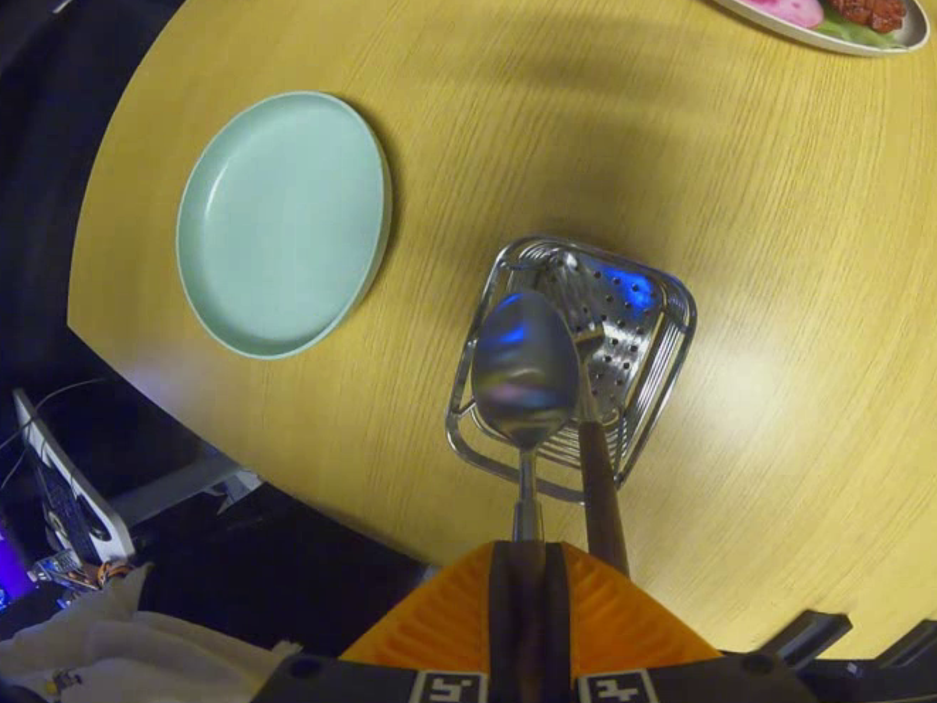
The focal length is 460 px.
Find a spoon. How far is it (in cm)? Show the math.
Position in the image: (526, 362)
Opposite edges: (481, 415), (570, 415)
Apparent size = 570 - 481 = 89 px
True size ≈ 2.9 cm
Depth = focal length * true size / apparent size = 460 * 2.9 / 89 = 15.0 cm
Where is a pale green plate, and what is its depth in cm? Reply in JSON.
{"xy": [287, 196], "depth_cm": 27.0}
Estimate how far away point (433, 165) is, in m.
0.253
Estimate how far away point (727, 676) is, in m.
0.060
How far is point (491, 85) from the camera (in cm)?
23.4
